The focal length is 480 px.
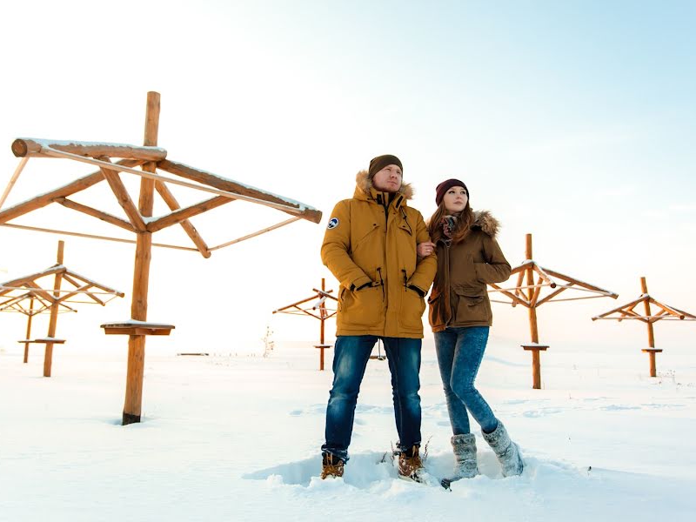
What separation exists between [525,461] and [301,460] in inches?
52.6

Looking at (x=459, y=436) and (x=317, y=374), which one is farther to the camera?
(x=317, y=374)

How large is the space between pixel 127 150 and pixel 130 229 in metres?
0.85

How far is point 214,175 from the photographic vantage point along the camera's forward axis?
4657 mm

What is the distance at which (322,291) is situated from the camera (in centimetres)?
1511

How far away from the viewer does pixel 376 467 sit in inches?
114

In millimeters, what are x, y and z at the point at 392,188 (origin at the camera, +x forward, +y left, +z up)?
(3005, -279, 452)

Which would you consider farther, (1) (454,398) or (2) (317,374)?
(2) (317,374)

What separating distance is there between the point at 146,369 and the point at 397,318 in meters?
13.6

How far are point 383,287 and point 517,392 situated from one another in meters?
7.08

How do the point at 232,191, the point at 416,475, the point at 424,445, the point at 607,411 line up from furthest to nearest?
the point at 607,411 > the point at 232,191 > the point at 424,445 > the point at 416,475

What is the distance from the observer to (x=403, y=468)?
277 centimetres

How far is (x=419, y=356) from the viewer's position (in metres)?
2.89

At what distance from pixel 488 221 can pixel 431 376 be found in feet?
36.6

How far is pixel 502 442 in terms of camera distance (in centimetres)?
269

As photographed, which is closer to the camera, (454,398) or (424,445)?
(454,398)

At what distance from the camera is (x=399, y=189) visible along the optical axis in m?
3.05

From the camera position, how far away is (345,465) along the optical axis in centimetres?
284

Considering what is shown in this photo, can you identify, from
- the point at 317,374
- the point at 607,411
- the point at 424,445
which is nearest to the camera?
the point at 424,445

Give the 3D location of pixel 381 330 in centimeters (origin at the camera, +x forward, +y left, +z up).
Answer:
(269, -19, -39)

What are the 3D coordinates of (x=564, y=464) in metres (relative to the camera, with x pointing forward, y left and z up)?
(2.90, -1.30, -1.22)

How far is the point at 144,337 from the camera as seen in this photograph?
4.76 meters

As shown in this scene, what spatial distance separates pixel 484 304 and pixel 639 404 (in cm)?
544
